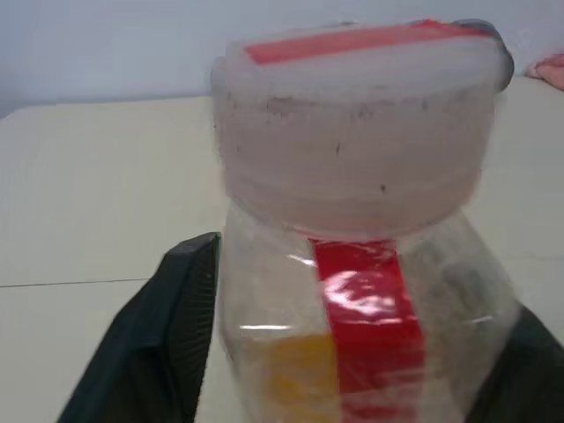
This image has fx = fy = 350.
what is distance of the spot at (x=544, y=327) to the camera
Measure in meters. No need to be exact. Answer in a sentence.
The range from the camera to the spot at (x=544, y=327) is 0.07 meters.
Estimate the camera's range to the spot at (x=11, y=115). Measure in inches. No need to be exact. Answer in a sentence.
The range from the camera to the spot at (x=11, y=115) is 21 inches.
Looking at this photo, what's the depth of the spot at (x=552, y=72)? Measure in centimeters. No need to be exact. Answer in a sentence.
Along the camera's viewing axis, the spot at (x=552, y=72) is 49 centimeters out.
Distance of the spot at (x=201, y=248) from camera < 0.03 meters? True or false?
false
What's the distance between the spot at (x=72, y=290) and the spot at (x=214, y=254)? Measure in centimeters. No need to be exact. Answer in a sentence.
The spot at (x=72, y=290) and the spot at (x=214, y=254) sit about 19 centimeters from each other.
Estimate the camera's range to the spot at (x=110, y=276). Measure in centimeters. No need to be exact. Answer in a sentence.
The z-distance from the camera to the spot at (x=110, y=276) is 24 centimeters.
